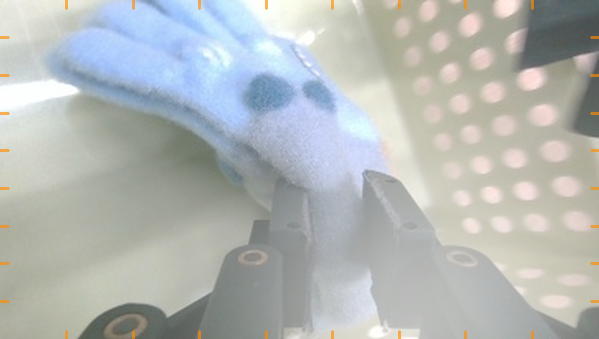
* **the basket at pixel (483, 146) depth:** 16.2 cm
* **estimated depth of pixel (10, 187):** 11.4 cm
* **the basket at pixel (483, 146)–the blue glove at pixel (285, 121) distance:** 11.7 cm
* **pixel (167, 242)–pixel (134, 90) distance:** 6.6 cm
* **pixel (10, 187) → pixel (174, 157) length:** 5.1 cm
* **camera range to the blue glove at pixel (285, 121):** 8.4 cm
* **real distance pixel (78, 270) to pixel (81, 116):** 5.3 cm
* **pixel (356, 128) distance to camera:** 10.6 cm
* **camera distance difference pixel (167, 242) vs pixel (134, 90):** 4.5 cm
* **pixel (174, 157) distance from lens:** 14.1 cm
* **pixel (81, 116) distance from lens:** 12.7 cm
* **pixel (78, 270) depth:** 12.0 cm
